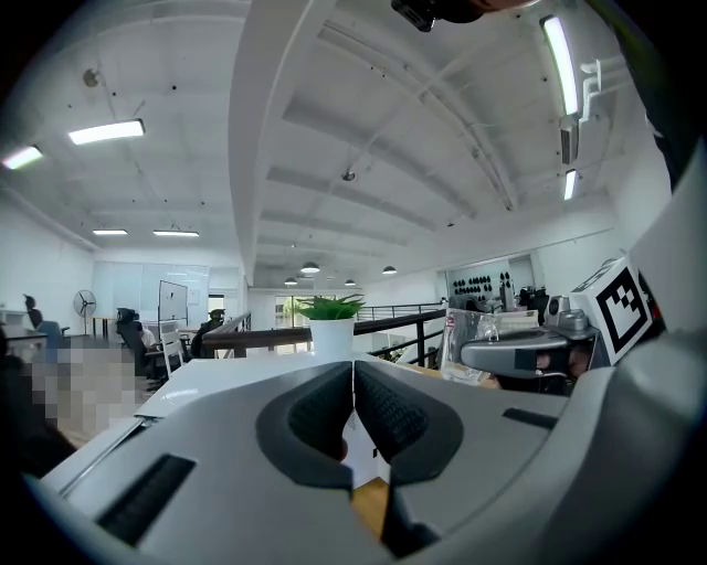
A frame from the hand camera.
Query: the depth at the surface at (414, 306)? Roughly is fine. Don't use digits.
Result: Seven hundred five centimetres
Query: Which is closer to where the photo was taken from, the surface at (294, 201) or the surface at (436, 221)?
Result: The surface at (294, 201)
Query: Please tell me the depth of the surface at (250, 242) as seen from the camera. Roughly is fine. Don't use digits.
Result: Two hundred fifty-eight centimetres
Query: How far is the surface at (299, 183) located from the surface at (414, 306)? Roughly is fine. Don't use digits.
Result: Six hundred thirty-one centimetres
Query: What's the straight distance from the surface at (274, 375) over to the surface at (294, 201)? Roughly is fine. Don't use digits.
Result: Four hundred fifty-three centimetres
Query: i need the depth for the surface at (274, 375)
Roughly is fine. Don't use digits.
Result: Twenty-eight centimetres
Query: camera to the surface at (299, 183) distance pls
Roughly is fine. Don't use digits.
Result: Three hundred twenty-seven centimetres
Query: Say how far the surface at (250, 242) is from the surface at (455, 278). Roughly is fine. Don't use digits.
Result: Eight hundred twenty-three centimetres
